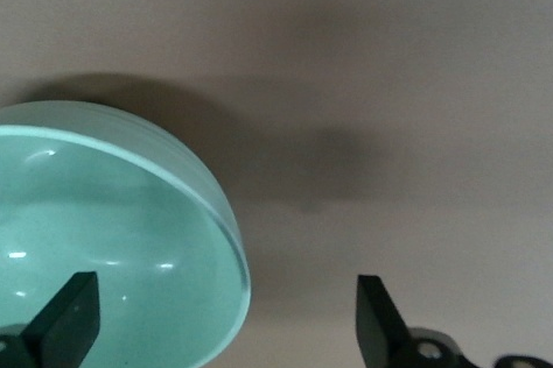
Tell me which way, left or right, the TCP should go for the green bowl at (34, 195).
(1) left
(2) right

(1)

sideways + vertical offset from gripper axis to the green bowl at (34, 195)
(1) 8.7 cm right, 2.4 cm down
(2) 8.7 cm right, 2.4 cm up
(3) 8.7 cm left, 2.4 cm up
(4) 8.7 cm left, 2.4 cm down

(3)

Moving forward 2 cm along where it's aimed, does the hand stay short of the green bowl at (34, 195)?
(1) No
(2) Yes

(2)

